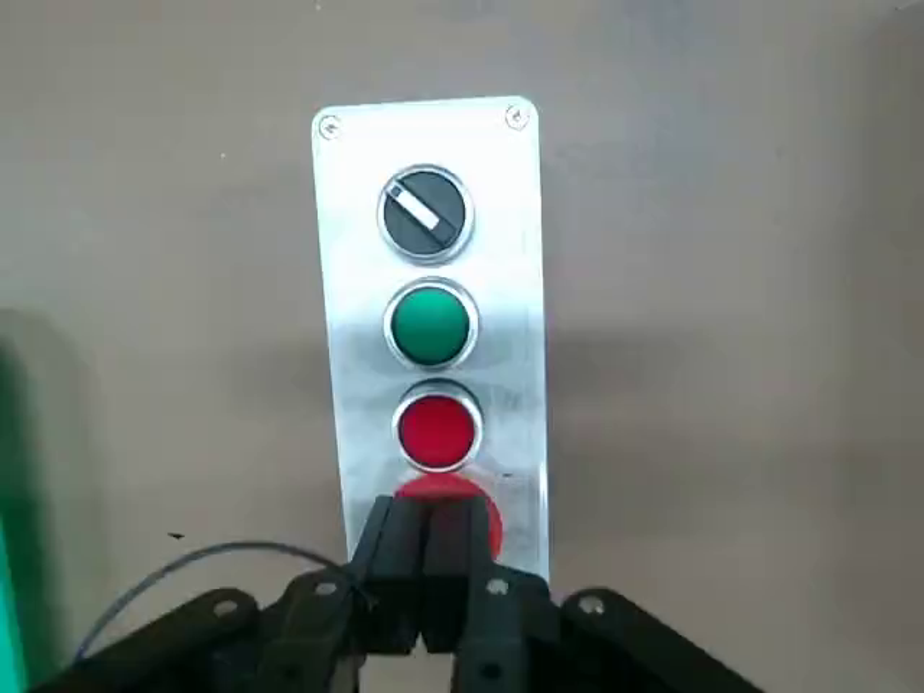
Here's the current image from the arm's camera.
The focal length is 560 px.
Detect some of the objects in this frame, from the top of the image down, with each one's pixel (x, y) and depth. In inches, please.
metal control panel box: [429, 214]; 6.4 in
green object: [430, 327]; 6.7 in

